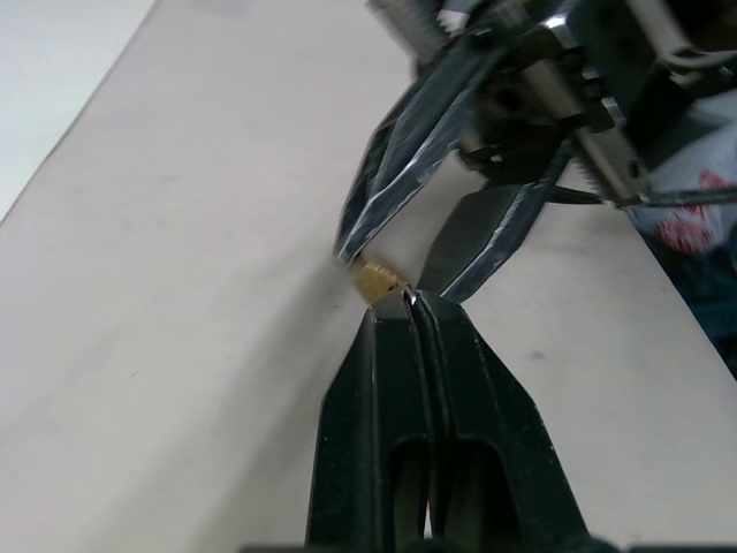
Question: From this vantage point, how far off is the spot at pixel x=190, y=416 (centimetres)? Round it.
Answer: It's about 17 cm away.

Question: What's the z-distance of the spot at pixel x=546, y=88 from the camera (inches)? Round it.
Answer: The depth is 5 in.

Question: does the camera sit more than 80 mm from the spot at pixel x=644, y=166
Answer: Yes.

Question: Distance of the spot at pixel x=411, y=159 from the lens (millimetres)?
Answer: 104 mm or so.

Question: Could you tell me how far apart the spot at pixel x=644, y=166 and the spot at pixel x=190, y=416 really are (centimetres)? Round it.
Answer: roughly 18 cm

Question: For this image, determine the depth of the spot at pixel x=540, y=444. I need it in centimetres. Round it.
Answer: 6 cm or so.

